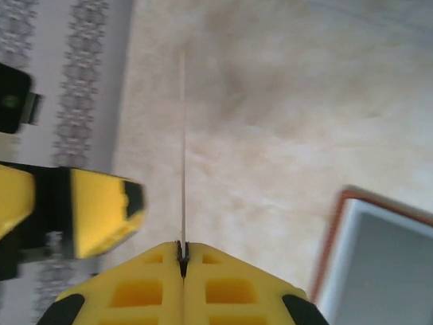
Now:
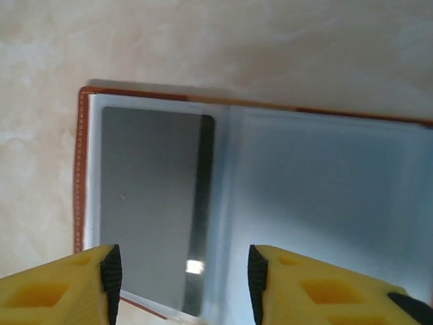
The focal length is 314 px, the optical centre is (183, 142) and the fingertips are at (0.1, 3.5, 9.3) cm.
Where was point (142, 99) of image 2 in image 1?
[400, 217]
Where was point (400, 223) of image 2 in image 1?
out of view
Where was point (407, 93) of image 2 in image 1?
out of view
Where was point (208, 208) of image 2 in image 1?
out of view
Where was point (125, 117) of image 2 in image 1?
[383, 226]
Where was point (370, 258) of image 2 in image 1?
out of view
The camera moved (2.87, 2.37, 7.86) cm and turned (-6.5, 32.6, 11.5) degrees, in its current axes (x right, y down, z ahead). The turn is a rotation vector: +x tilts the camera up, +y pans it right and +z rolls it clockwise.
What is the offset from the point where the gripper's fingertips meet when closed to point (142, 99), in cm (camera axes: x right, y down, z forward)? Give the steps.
In image 1: (400, 217)
Lens distortion: small
Without the rotation = (400, 217) rotated by (6.5, -32.6, -11.5) degrees = (199, 150)
Parallax in x = 199 − 142 = 57 px
Pixels from centre = 199 − 183 = 16 px
Depth = (focal length × move right − pixels from centre × move ahead) / parallax = (314 × 2.87 − 16 × 7.86) / 57 = (901.18 − 125.76) / 57 = 775.42 / 57 = 13.6 cm
Right of the camera = (x − centre x) × depth / focal length = (142 − 183) × 13.6 / 314 = -1.8 cm
Down from the camera = (y − centre y) × depth / focal length = (99 − 142) × 13.6 / 314 = -1.9 cm
From the fingertips = (right, down, depth) − fingertips = (-1.8, -1.9, 13.6) − (0.1, 3.5, 9.3) = (-1.9, -5.4, 4.3) cm
Between the fingers? no
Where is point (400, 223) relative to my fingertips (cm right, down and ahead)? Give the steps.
In image 1: out of view, so can't triangulate
Depth by eye ≈ 9.5 cm
Right of the camera = (x − centre x) × depth / focal length = (400 − 183) × 9.5 / 314 = 6.6 cm
Down from the camera = (y − centre y) × depth / focal length = (223 − 142) × 9.5 / 314 = 2.5 cm
From the fingertips = (right, down, depth) − fingertips = (6.6, 2.5, 9.5) − (0.1, 3.5, 9.3) = (6.5, -1.0, 0.2) cm
Between the fingers? no
